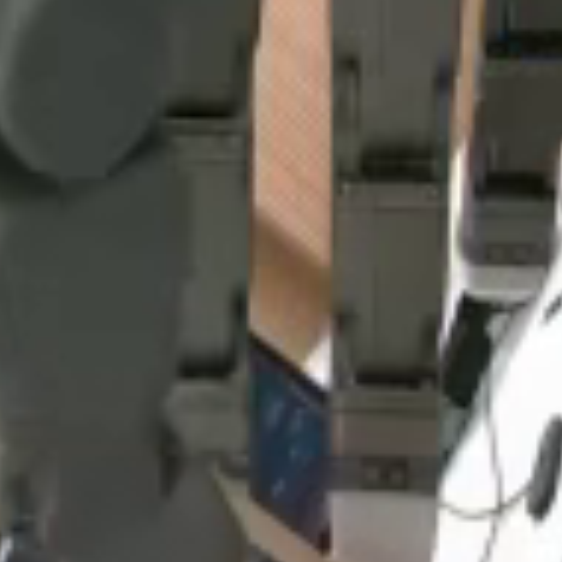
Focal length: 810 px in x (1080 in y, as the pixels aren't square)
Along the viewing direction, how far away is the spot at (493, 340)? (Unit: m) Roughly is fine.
0.86m
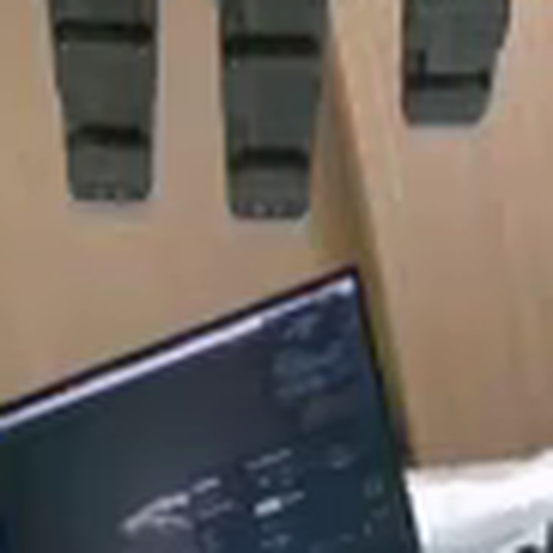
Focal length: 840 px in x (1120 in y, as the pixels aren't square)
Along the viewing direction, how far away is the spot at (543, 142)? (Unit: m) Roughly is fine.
2.74m
